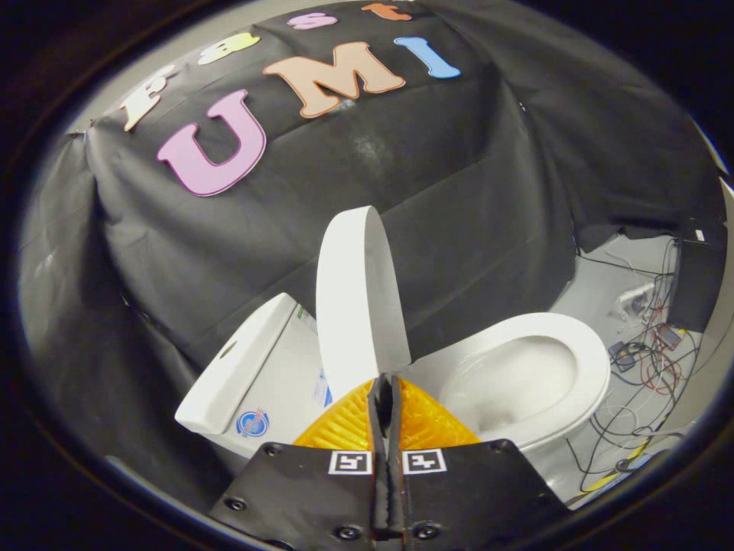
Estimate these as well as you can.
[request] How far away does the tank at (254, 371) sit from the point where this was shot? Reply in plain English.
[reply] From the lens, the tank at (254, 371) is about 28.9 centimeters away.
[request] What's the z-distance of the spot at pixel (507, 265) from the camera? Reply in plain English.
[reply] Measured from the camera, the spot at pixel (507, 265) is 76.4 centimeters away.
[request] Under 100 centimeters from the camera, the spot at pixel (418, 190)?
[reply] Yep
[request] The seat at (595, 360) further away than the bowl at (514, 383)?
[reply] Nope
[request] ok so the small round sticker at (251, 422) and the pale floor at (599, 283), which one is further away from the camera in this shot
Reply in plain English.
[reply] Of the two, the small round sticker at (251, 422) and the pale floor at (599, 283), the farther is the pale floor.
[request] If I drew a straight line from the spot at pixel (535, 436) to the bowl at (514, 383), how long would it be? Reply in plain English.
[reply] The segment joining the spot at pixel (535, 436) and the bowl at (514, 383) has a length of 23.2 centimeters.
